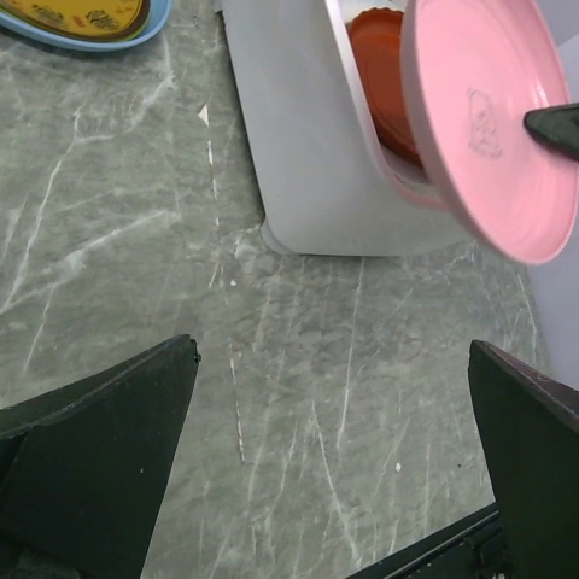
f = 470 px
Query: camera fixed. does the pink plate at 481,65 move left or right to get centred horizontally?
Result: left
Query: To reach the pink plate at 481,65, which way would the yellow plate at 104,21 need to slide across the image, right or left?
Result: right
Query: Find the pink plate at 481,65 in the image. Is the light blue plate at 112,47 to the right or left of it?
Result: left
Query: Would the gripper's fingertips be past the light blue plate at 112,47 after a 0.6 m push forward? Return a boolean.
Result: true
